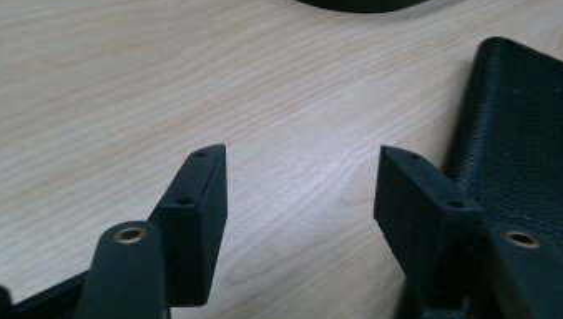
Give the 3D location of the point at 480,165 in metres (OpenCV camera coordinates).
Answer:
(0.085, 0.002, 0.158)

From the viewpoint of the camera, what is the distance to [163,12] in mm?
233

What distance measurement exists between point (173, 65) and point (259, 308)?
0.140 m

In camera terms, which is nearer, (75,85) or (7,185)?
(7,185)

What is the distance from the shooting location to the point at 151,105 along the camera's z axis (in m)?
0.181

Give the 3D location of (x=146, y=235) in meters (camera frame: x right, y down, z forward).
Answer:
(-0.025, 0.014, 0.067)

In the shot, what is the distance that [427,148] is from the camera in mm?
183

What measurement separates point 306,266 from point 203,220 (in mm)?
74

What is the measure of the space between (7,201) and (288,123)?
0.417ft

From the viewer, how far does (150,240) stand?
0.216ft

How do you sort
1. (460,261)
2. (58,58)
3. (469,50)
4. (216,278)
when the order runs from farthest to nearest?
(469,50), (58,58), (216,278), (460,261)

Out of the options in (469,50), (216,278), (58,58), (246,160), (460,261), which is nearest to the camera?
(460,261)

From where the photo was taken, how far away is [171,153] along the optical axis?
0.164m

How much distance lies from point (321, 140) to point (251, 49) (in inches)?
3.12

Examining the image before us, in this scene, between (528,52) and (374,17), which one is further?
(374,17)

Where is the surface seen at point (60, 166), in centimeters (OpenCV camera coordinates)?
(-9.7, 0.3, 15.4)

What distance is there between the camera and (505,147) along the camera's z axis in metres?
0.165

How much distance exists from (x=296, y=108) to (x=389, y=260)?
0.289 ft

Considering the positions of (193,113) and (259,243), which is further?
(193,113)

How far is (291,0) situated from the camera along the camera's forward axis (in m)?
0.258

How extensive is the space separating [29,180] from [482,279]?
166 millimetres

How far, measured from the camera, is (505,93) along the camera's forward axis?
0.185 metres

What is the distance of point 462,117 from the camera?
18.3 centimetres
